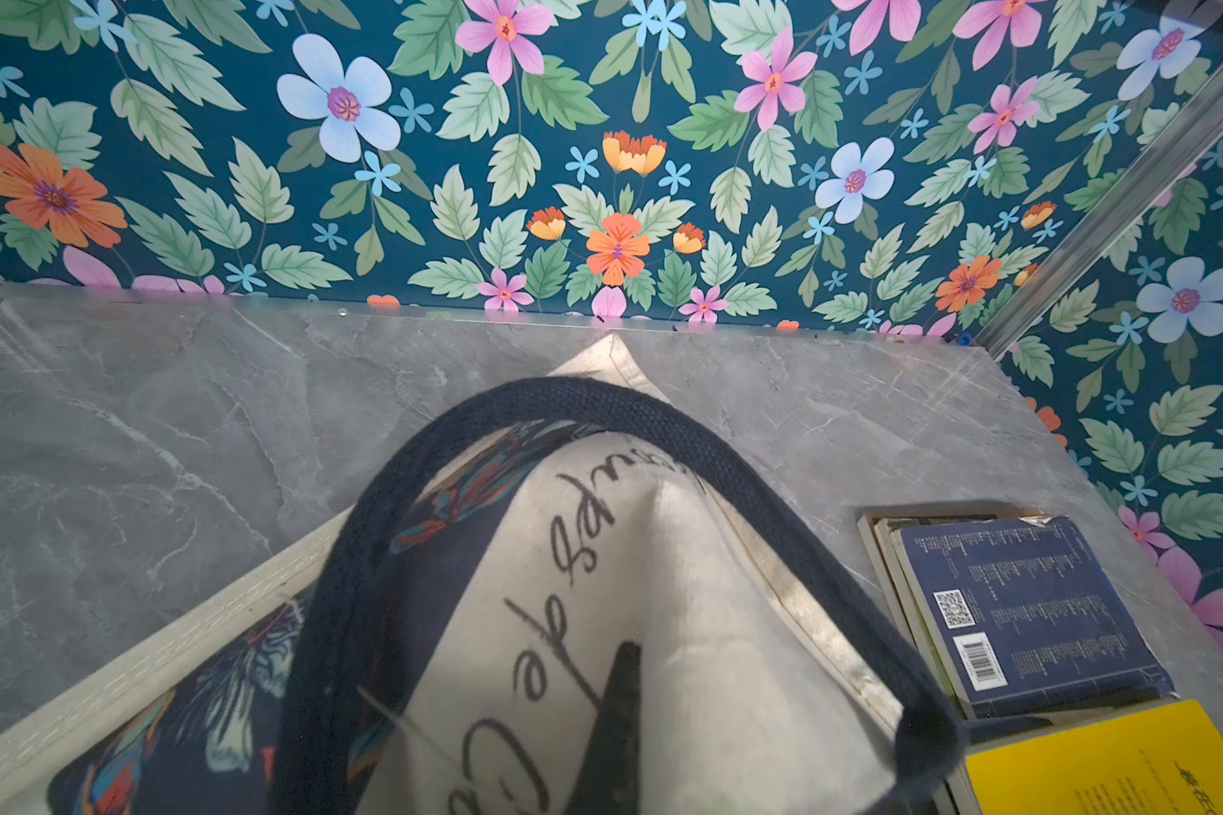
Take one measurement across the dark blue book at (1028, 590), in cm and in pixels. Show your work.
Actual size ≈ 15.4 cm
Edges: (1021, 518), (1042, 711)
Apparent size = √((1042 − 1021)² + (711 − 518)²) = 194 px
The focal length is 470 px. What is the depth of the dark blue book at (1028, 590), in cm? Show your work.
Depth = focal length × actual size ÷ apparent size = 470 × 15.4 ÷ 194 = 37.3 cm
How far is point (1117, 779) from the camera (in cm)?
30.2
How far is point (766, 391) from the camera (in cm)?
55.1
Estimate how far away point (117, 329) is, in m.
0.428
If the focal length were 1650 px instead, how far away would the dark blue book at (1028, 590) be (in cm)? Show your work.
Depth = focal length × actual size ÷ apparent size = 1650 × 15.4 ÷ 194 = 131.0 cm
